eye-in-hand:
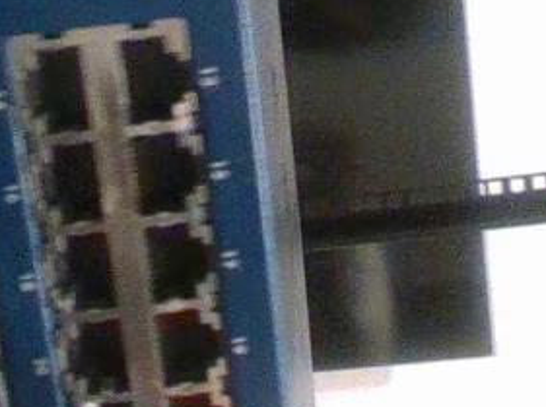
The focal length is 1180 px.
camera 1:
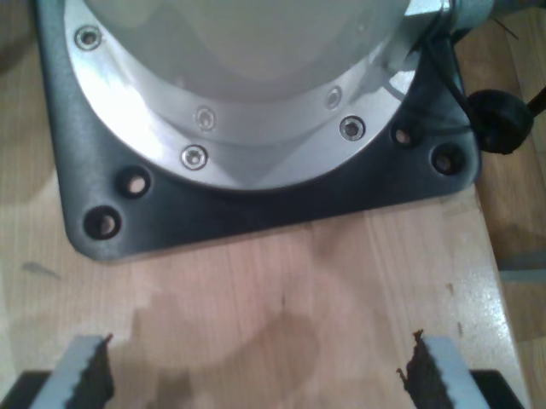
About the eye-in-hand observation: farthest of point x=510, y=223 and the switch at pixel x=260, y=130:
point x=510, y=223
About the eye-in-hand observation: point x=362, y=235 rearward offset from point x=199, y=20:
76 cm
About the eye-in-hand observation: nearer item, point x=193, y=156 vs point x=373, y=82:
point x=193, y=156
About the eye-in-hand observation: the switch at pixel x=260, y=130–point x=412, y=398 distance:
281 cm
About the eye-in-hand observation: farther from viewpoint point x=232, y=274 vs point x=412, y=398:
point x=412, y=398
